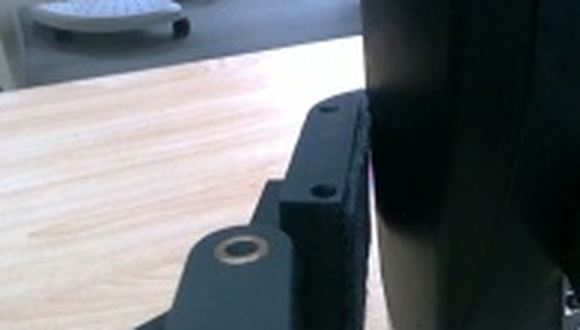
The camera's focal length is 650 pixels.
The range from the camera to point (426, 307) is 9.1 centimeters.
As for point (200, 167) and point (257, 236), the farther away is point (200, 167).
Of point (165, 165) and point (99, 4), the camera is closer to point (165, 165).
The depth of point (96, 328) is 33.1 centimeters.
In this image, the depth of point (132, 60) is roughly 187.9 centimeters.
The actual distance between point (200, 167) and point (132, 60) is close to 151.9 centimeters.
